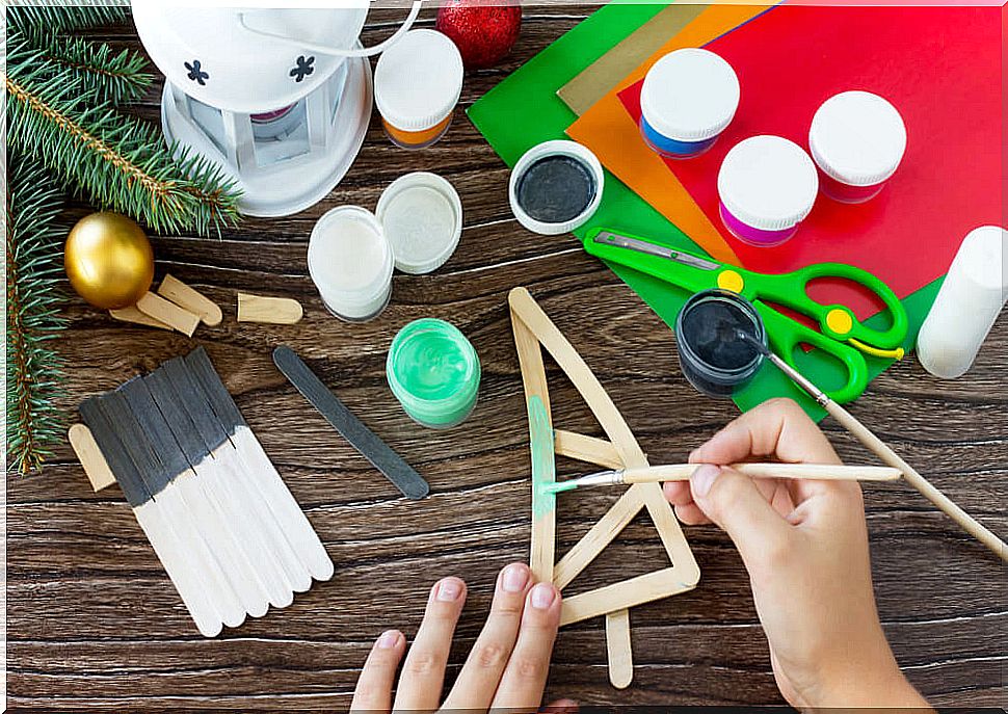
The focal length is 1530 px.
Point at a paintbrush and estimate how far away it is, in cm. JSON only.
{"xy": [739, 467], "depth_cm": 57.4}
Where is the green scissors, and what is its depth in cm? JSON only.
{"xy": [780, 293], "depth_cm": 64.0}
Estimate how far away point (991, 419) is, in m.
0.634
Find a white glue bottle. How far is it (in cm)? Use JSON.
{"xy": [965, 303], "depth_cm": 60.6}
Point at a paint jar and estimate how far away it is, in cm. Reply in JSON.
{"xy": [418, 87], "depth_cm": 64.2}
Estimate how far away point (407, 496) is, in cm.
62.2
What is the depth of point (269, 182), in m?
0.646
